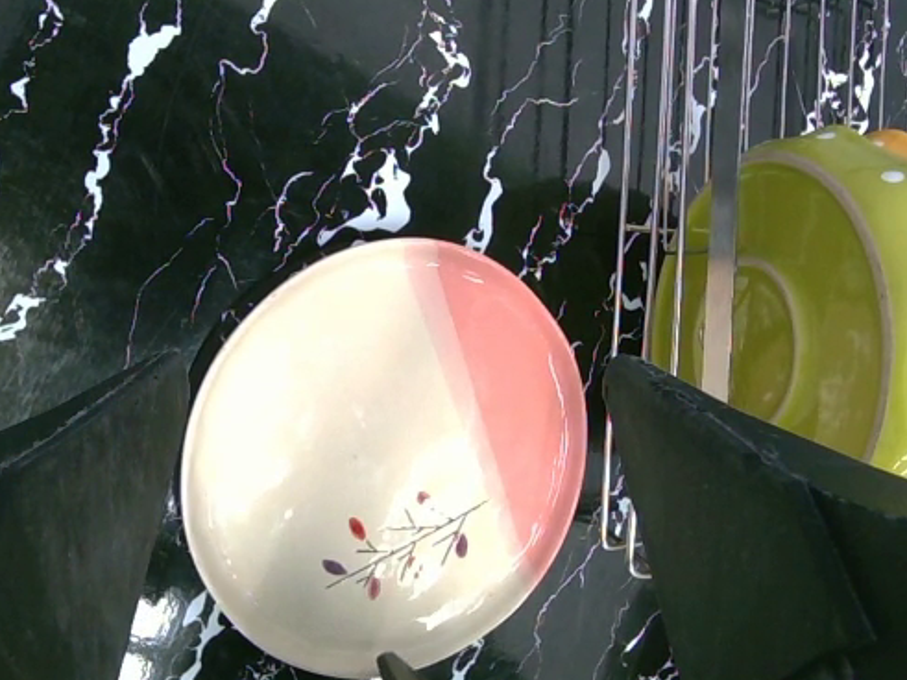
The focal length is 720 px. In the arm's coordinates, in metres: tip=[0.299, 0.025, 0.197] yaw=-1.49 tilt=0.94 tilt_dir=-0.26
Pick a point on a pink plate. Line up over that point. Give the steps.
Pink plate: pixel (385, 449)
Where the gripper would land: (236, 327)
Error right in the picture ≈ 0.072 m
Error up in the picture ≈ -0.060 m
Picture right, in the arm's axes = (cos(yaw), sin(yaw)) = (cos(-1.49), sin(-1.49)) = (0.081, -0.997)
Picture up, in the arm's axes = (-sin(yaw), cos(yaw)) = (0.997, 0.081)
Move = error right · picture right + error up · picture up = 0.072 · (0.081, -0.997) + (-0.060) · (0.997, 0.081) = (-0.054, -0.077) m
New position = tip + move = (0.299, 0.025) + (-0.054, -0.077) = (0.245, -0.052) m
Length of the move = √((-0.054)² + (-0.077)²) = 0.094 m
Lined up already (within 0.02 m)? 0.094 ≥ 0.02, so no
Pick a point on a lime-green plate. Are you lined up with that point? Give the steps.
Lime-green plate: pixel (861, 303)
Where the gripper would land: (236, 327)
Error right in the picture ≈ 0.184 m
Error up in the picture ≈ 0.014 m
Picture right, in the arm's axes = (cos(yaw), sin(yaw)) = (cos(-1.49), sin(-1.49)) = (0.081, -0.997)
Picture up, in the arm's axes = (-sin(yaw), cos(yaw)) = (0.997, 0.081)
Move = error right · picture right + error up · picture up = 0.184 · (0.081, -0.997) + 0.014 · (0.997, 0.081) = (0.029, -0.182) m
New position = tip + move = (0.299, 0.025) + (0.029, -0.182) = (0.328, -0.157) m
Length of the move = √(0.029² + (-0.182)²) = 0.184 m
Lined up (within 0.02 m)? 0.184 ≥ 0.02, so no
